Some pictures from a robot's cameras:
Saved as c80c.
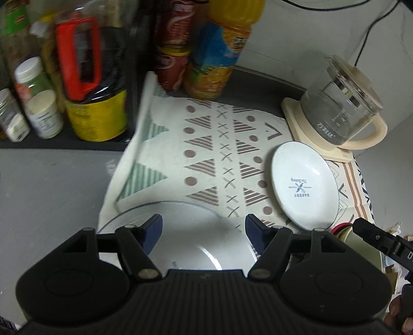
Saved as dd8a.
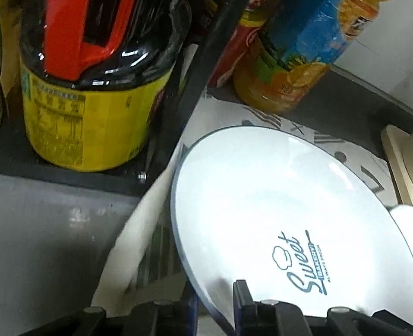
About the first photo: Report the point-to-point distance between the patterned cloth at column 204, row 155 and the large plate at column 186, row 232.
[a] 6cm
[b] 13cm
b

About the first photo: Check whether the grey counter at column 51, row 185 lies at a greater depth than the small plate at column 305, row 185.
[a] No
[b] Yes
a

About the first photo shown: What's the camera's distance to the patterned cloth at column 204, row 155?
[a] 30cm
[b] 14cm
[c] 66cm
a

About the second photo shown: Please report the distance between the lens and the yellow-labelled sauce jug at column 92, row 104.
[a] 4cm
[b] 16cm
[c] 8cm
b

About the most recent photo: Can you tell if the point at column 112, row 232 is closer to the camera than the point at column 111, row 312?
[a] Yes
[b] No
b

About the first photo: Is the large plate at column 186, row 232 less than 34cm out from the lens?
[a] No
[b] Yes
b

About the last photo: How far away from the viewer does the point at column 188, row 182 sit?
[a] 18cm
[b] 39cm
a

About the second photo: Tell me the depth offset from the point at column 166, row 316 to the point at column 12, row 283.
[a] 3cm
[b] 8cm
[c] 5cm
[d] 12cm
b

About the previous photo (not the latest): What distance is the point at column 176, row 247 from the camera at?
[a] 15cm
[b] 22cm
b

